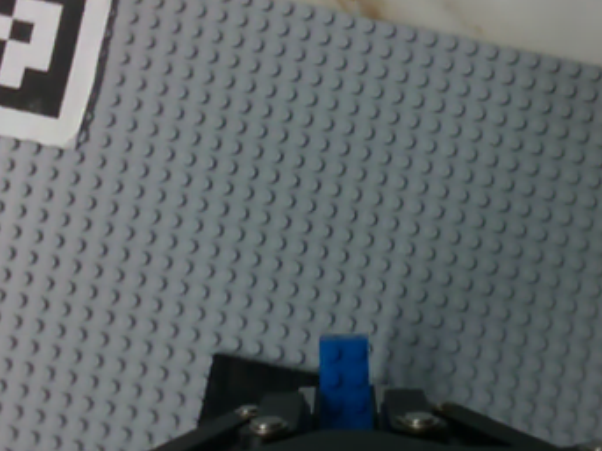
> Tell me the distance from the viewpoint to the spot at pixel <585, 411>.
11.3in
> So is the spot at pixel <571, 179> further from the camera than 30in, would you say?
No
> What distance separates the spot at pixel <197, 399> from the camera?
11.7in
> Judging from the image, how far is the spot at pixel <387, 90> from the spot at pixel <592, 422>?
5.6in
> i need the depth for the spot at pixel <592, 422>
11.2in
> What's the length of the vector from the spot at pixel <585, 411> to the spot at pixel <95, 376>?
7.0in
